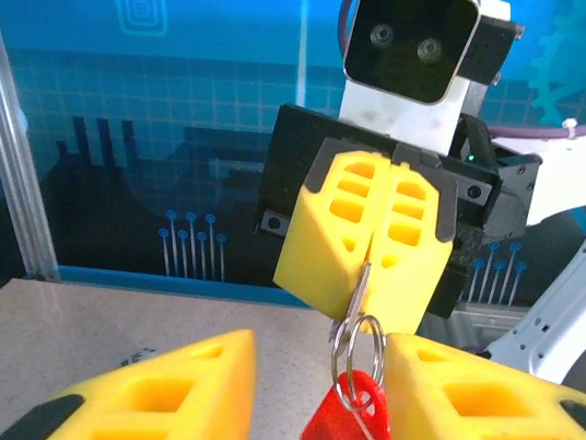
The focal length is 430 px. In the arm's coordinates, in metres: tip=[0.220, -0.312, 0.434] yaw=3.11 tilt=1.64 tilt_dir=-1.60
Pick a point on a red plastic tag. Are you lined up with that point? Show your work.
Red plastic tag: pixel (332, 437)
Spot straight below the gripper: (313, 434)
Error right in the picture ≈ 0.005 m
Error up in the picture ≈ -0.001 m
Picture right, in the arm's axes = (cos(yaw), sin(yaw)) = (cos(3.11), sin(3.11)) = (-1.000, 0.032)
Picture up, in the arm's axes = (-sin(yaw), cos(yaw)) = (-0.032, -1.000)
Move = error right * picture right + error up * picture up = 0.005 * (-1.000, 0.032) + (-0.001) * (-0.032, -1.000) = (-0.005, 0.001) m
Goal = tip + move = (0.220, -0.312) + (-0.005, 0.001) = (0.215, -0.311) m
Distance to move = sqrt((-0.005)^2 + 0.001^2) = 0.005 m
Lined up (within 0.02 m)? 0.005 < 0.02, so yes
